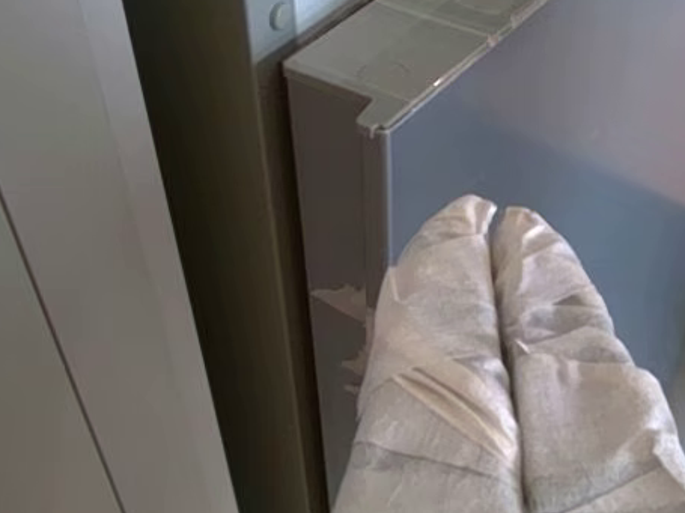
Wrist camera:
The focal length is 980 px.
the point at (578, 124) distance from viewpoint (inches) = 20.6
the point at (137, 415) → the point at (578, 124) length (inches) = 10.7
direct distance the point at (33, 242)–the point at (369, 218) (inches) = 5.0
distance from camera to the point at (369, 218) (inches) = 15.5
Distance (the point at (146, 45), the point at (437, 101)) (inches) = 4.7
